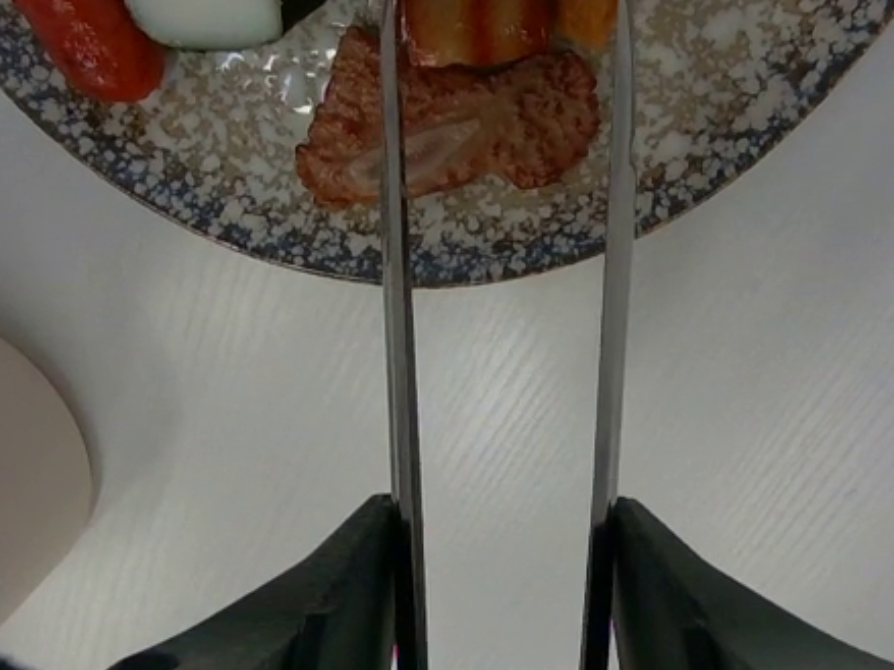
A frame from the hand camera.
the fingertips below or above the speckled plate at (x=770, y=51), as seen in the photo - below
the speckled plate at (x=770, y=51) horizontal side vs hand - right
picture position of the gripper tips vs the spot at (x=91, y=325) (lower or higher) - lower
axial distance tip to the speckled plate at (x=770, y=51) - 111 millimetres
